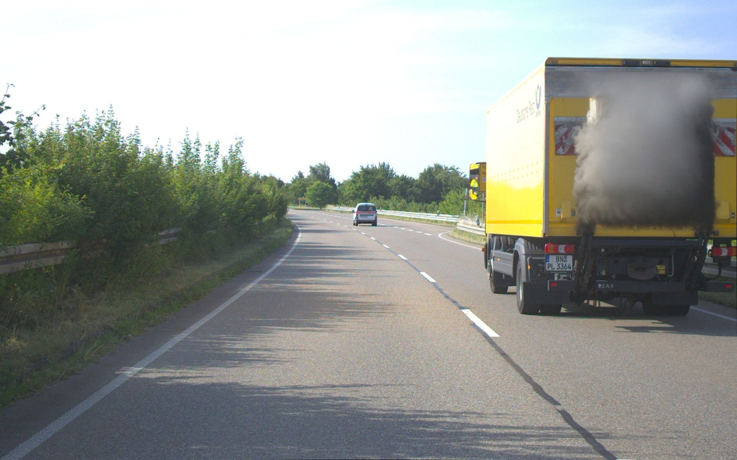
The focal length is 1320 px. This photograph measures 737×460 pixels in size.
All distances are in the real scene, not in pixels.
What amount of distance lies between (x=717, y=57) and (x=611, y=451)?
8.17m

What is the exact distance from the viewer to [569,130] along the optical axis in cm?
1510

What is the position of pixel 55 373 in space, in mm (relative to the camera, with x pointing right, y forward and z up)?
(-2633, 11144, -1250)

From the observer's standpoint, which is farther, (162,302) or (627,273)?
(162,302)

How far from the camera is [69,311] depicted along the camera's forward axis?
15.9 m

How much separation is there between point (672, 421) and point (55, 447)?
441cm

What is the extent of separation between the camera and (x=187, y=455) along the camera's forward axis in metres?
8.16

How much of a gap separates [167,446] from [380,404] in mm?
2284

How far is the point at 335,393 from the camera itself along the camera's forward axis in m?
10.9

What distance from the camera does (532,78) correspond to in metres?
15.3

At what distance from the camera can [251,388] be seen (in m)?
11.2

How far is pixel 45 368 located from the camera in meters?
11.3

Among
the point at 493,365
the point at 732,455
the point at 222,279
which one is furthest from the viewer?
the point at 222,279

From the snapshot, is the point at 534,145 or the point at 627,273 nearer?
the point at 627,273

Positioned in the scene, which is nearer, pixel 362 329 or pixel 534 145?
pixel 362 329

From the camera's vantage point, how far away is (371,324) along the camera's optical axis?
17.4m

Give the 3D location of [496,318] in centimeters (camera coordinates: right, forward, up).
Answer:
(183, 1852, -130)

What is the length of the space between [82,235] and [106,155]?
14.4 feet

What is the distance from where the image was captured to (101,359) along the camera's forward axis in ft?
41.7

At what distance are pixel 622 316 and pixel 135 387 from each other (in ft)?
27.4

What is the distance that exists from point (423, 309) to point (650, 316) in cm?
374

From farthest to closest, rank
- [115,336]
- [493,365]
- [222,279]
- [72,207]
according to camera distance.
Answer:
[222,279] → [72,207] → [115,336] → [493,365]

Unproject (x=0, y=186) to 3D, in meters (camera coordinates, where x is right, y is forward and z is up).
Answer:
(-3.00, 10.79, 0.32)
